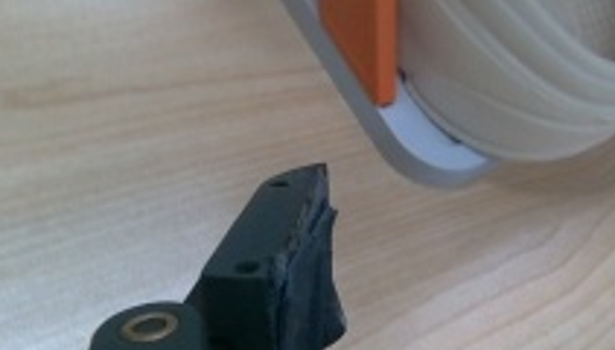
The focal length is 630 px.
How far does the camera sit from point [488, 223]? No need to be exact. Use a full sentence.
In camera coordinates, point [488, 223] has a depth of 8 inches.
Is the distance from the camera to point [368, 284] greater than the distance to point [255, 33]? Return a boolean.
false
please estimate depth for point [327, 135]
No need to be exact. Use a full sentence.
Relative to the camera, point [327, 135] sits at a depth of 8 inches.
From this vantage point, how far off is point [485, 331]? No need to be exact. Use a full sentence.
The camera is separated from point [485, 331] by 7 inches.
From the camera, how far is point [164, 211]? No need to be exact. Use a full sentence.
The z-distance from the camera to point [164, 211] is 7 inches.
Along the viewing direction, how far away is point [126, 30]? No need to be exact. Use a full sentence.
Seen from the camera, point [126, 30] lies at a depth of 8 inches.
